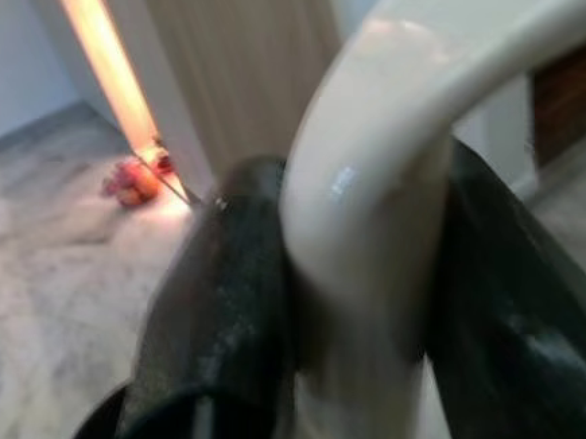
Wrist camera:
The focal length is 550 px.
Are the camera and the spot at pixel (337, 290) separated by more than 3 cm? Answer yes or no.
yes
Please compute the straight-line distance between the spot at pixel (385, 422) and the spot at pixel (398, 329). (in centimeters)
2.2 cm
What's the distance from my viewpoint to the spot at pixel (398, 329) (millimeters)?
71 mm
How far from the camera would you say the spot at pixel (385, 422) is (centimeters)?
8.6 cm
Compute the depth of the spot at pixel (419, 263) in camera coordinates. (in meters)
0.065 m
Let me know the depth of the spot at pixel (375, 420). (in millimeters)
85 mm
